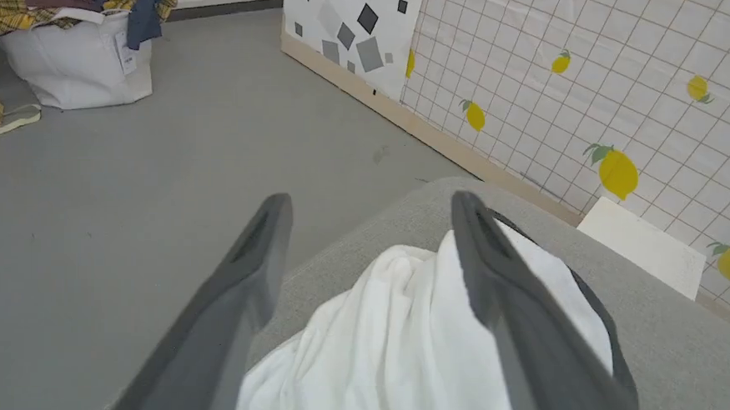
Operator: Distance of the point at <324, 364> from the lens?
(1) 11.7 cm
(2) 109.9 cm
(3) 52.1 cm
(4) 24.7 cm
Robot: 4
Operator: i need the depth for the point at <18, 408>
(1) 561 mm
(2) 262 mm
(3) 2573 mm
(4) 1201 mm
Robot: 1
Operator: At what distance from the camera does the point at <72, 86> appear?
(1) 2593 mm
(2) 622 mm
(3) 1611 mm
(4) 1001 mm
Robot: 4
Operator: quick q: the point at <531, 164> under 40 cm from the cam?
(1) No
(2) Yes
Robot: 1
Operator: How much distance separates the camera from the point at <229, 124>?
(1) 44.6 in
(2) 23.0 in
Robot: 1
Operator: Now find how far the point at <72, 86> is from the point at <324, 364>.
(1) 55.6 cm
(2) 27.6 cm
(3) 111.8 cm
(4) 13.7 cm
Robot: 3
